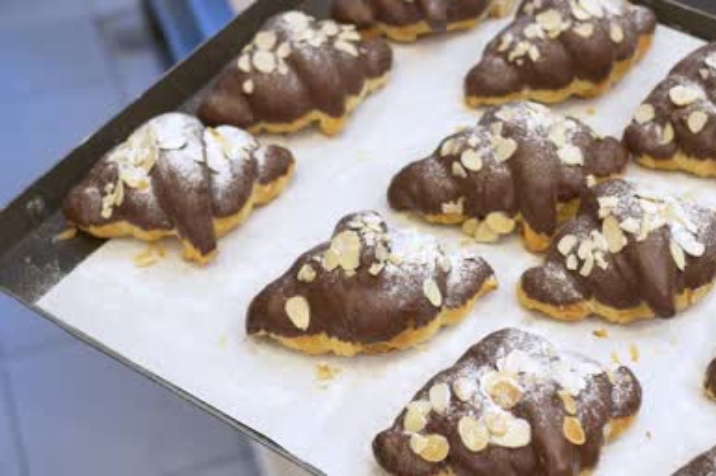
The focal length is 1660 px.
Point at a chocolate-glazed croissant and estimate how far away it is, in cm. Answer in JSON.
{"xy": [369, 290], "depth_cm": 86.8}
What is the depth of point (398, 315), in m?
0.866
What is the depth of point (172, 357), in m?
0.878
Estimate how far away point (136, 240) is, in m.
0.945
